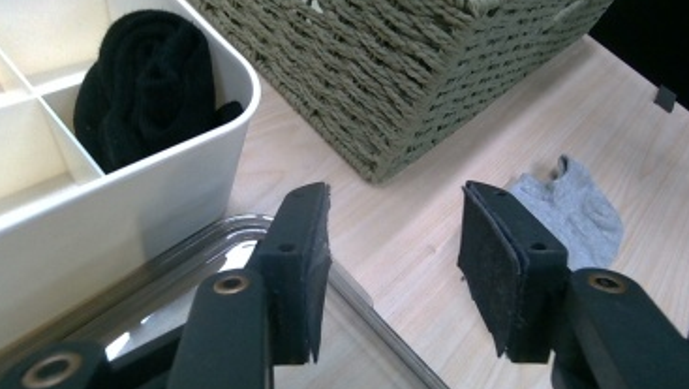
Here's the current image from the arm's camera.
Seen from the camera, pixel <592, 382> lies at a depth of 6 cm.
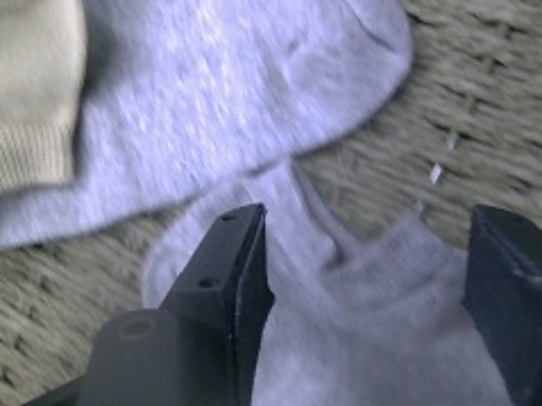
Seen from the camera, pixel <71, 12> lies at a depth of 14 cm.
